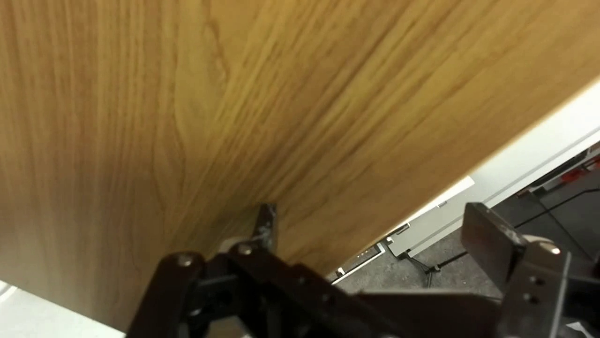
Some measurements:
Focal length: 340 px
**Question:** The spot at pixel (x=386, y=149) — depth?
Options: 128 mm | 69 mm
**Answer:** 128 mm

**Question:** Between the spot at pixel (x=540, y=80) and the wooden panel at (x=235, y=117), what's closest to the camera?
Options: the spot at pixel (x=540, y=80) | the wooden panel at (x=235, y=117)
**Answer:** the spot at pixel (x=540, y=80)

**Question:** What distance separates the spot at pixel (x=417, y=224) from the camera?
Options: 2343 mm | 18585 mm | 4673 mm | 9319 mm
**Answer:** 2343 mm

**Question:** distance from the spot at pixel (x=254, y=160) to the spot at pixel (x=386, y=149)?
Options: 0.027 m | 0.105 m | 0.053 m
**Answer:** 0.053 m

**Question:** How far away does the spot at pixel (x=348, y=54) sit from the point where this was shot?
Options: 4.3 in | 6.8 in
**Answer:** 4.3 in

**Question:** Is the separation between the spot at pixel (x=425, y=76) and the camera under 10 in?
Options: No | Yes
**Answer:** Yes

